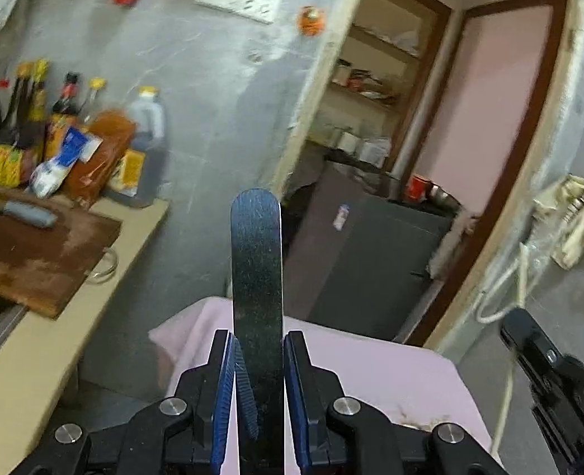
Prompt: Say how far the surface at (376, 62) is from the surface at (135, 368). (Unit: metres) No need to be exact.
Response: 2.10 m.

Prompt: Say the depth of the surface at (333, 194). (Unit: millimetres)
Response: 1460 mm.

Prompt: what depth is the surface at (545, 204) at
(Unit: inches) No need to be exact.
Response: 32 in.

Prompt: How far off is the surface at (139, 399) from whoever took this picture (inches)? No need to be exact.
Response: 40 in.

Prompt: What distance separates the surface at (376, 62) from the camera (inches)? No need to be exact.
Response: 77 in.

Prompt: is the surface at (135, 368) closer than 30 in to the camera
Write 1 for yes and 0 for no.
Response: 0

